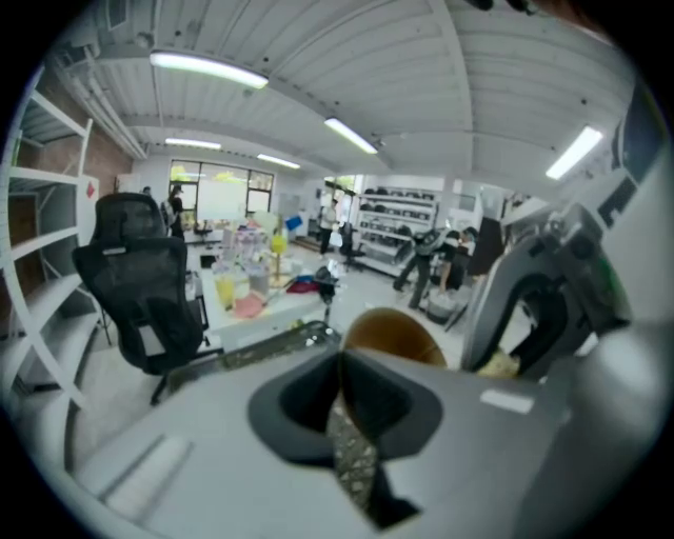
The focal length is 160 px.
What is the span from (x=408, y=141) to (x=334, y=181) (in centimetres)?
239.9

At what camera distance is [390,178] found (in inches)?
122.75

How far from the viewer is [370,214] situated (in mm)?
3184

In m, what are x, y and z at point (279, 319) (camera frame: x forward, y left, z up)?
(0.526, 0.207, -0.187)

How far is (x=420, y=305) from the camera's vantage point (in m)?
2.151

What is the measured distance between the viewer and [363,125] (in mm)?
1821

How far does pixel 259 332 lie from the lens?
0.481m

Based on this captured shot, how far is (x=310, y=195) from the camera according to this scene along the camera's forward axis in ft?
13.920

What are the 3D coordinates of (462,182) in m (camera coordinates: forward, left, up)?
(2.457, -2.528, 1.710)

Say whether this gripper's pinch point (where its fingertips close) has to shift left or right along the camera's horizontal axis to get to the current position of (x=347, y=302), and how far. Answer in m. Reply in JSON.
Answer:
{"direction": "right", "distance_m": 0.117}

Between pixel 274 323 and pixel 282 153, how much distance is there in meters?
3.489

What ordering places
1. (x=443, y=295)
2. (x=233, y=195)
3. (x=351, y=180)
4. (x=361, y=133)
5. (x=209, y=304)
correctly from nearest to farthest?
(x=209, y=304), (x=443, y=295), (x=361, y=133), (x=233, y=195), (x=351, y=180)

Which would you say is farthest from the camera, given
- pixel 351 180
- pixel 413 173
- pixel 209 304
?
pixel 351 180

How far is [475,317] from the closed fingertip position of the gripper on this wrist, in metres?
0.090

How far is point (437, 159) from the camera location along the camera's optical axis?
2.221 metres

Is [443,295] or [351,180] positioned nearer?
[443,295]

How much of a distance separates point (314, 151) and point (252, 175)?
1.777 meters

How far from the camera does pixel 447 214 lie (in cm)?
226.9

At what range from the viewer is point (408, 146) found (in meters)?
2.120

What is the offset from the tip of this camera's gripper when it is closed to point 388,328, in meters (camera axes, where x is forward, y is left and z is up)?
(0.032, -0.040, -0.006)

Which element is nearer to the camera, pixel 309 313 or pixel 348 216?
pixel 309 313

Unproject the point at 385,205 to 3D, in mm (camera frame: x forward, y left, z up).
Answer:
(3009, -982, 1249)

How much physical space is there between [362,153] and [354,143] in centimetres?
39.0

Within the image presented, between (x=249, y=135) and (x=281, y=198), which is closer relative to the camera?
(x=249, y=135)

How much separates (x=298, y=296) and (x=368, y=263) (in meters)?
2.890

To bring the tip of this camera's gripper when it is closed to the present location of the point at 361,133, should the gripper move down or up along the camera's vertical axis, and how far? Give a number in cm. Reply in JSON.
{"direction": "up", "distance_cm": 217.3}

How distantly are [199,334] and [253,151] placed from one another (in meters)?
3.660
